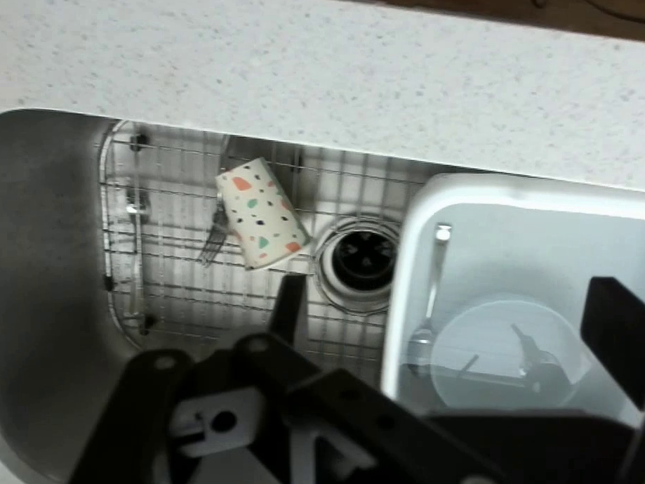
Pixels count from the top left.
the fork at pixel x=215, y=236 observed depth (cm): 65.3
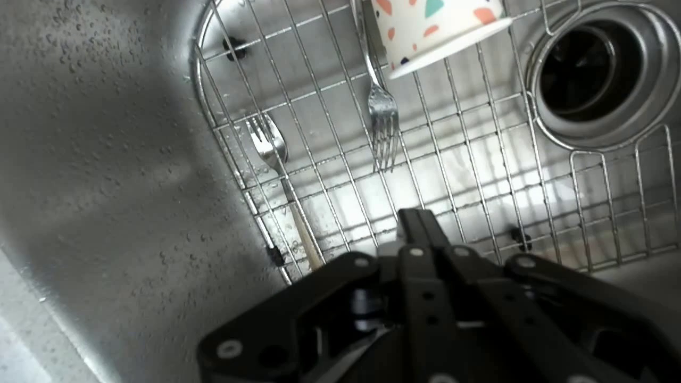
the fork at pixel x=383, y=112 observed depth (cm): 33.8
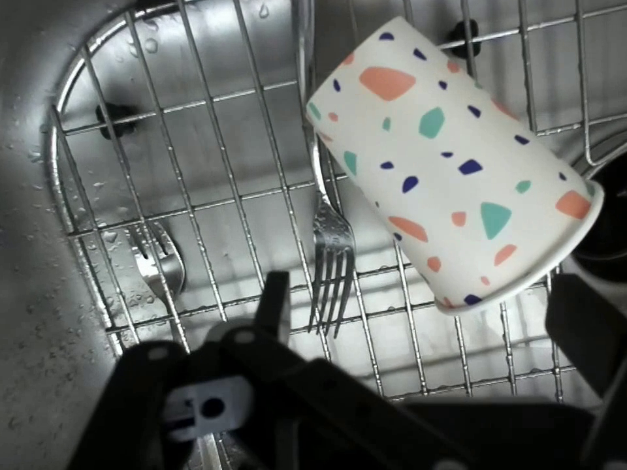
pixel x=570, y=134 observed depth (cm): 26.0
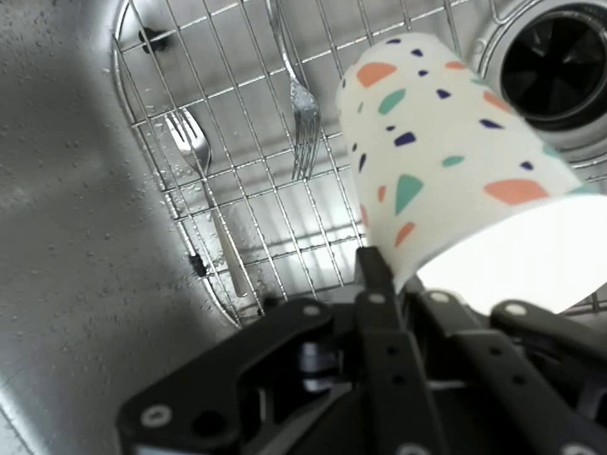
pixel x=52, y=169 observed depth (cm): 32.3
